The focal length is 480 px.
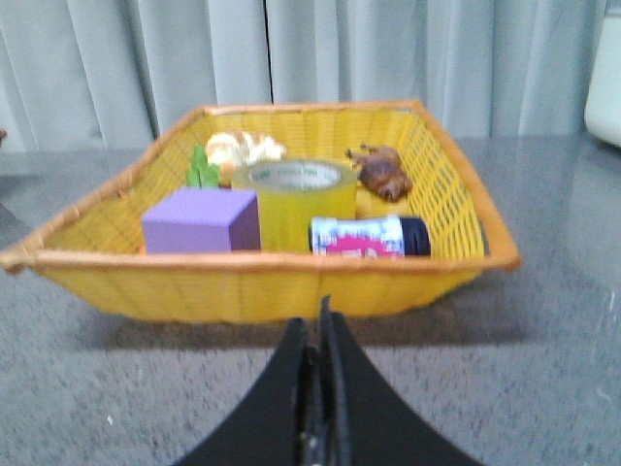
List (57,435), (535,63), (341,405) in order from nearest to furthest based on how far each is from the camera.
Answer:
(341,405)
(57,435)
(535,63)

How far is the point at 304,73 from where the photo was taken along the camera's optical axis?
733mm

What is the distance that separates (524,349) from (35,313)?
12.85 inches

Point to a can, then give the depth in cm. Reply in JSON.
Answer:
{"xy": [370, 238], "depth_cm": 31.1}

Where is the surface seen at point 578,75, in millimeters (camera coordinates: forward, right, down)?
(708, 398, -215)

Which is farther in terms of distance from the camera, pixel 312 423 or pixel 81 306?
pixel 81 306

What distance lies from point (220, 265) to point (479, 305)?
17.8 cm

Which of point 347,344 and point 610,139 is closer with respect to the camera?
point 347,344

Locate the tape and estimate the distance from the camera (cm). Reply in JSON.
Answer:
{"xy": [294, 200], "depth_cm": 37.0}

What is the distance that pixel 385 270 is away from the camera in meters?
0.256

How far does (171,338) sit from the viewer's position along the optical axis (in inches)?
12.14

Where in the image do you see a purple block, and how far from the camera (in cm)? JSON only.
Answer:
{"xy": [201, 221], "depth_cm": 30.0}

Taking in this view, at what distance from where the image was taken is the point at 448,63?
27.84 inches

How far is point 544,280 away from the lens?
1.144ft

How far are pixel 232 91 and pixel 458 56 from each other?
0.342 meters

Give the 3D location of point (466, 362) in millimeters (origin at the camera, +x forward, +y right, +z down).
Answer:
(272, 90, 80)

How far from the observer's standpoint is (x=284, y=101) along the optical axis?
2.440ft

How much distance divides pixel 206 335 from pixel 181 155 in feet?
0.887

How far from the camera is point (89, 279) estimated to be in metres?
0.272

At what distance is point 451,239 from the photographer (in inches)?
12.99
